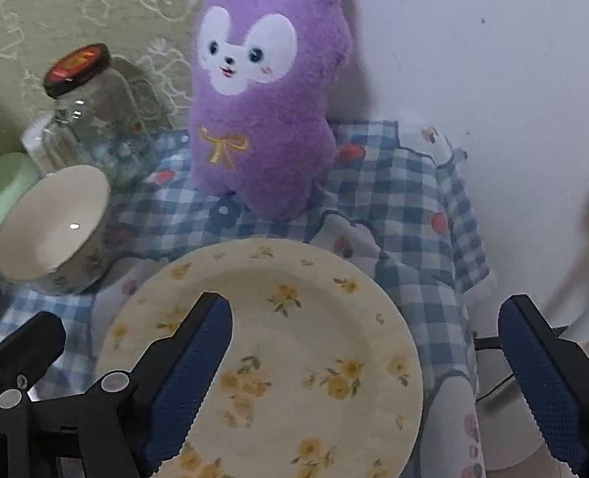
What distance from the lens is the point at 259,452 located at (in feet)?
0.737

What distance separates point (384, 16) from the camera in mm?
312

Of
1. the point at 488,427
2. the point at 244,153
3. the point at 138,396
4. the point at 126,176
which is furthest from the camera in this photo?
the point at 488,427

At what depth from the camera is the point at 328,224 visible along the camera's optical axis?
0.320 meters

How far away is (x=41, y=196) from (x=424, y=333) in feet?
1.127

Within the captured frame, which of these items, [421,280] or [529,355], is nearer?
[529,355]

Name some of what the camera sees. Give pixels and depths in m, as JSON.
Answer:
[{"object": "yellow floral plate", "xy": [302, 372], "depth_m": 0.252}, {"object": "purple plush rabbit", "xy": [262, 97], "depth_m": 0.272}]

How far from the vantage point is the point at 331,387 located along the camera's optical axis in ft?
0.785

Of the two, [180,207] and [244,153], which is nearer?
[244,153]

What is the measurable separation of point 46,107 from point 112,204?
0.186 meters

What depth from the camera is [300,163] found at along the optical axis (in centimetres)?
30.1

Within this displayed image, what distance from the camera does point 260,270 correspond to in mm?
279

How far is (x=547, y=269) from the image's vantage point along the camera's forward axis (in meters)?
0.600

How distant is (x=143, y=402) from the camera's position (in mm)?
77

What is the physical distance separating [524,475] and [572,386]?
37.36 inches

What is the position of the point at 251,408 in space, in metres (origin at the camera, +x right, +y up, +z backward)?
(-0.030, -0.108, -0.244)

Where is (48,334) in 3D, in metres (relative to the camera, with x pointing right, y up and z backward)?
(-0.097, -0.039, -0.134)

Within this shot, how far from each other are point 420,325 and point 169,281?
17.4 centimetres
